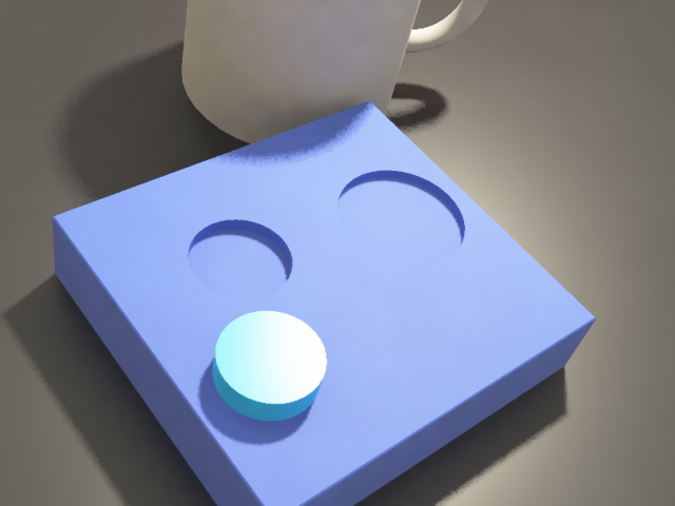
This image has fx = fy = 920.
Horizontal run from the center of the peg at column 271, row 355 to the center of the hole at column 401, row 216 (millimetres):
83 mm
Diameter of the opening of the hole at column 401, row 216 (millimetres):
45 mm
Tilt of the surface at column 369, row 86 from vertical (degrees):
0°
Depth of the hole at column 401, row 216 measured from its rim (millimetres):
4 mm
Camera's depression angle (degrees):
47°
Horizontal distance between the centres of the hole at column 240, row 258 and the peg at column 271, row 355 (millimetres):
44 mm
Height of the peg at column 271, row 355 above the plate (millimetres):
9 mm
